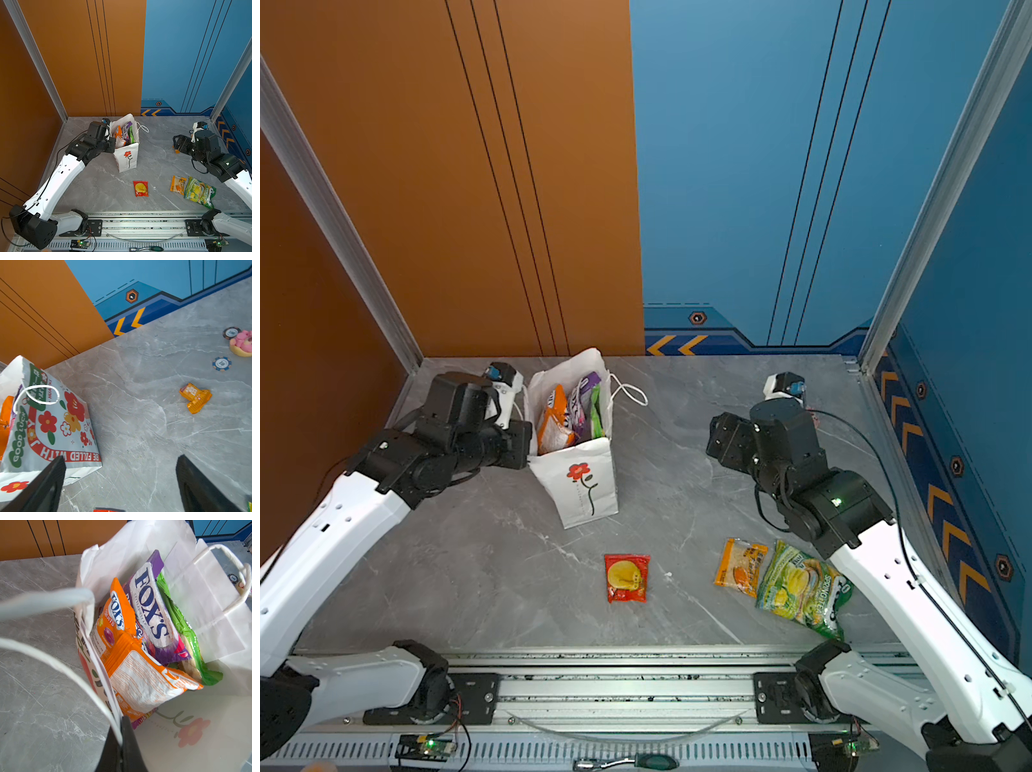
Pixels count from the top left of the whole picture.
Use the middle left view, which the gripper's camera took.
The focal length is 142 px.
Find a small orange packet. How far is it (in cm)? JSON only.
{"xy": [196, 397], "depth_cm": 33.9}
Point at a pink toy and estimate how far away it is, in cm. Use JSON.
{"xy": [246, 344], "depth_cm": 33.2}
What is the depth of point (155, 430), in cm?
37.8
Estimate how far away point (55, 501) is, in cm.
8.3
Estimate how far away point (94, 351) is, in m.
0.64
